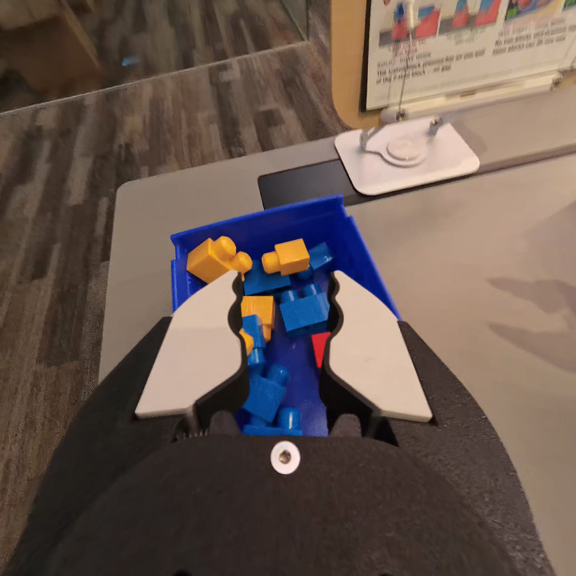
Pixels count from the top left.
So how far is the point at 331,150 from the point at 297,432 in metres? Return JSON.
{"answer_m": 0.48}
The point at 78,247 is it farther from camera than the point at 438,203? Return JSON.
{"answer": true}
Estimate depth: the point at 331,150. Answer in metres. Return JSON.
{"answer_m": 0.47}
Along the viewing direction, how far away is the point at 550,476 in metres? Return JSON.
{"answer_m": 0.25}
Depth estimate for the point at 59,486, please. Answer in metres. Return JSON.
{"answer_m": 0.05}
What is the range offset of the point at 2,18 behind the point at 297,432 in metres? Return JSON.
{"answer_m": 1.61}
